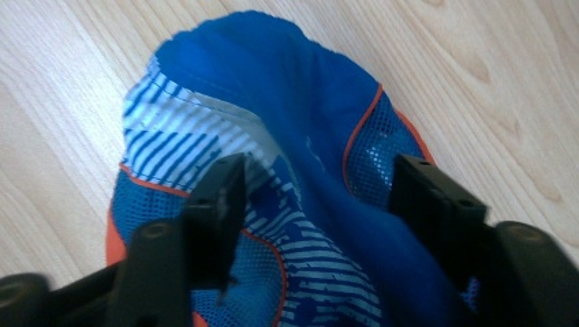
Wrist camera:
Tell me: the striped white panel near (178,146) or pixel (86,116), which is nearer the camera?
striped white panel near (178,146)
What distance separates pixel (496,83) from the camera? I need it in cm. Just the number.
17.0
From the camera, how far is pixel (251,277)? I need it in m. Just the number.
0.096
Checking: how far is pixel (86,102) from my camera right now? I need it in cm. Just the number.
14.3
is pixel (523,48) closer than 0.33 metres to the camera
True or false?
True.
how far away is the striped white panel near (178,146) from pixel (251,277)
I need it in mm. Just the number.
47
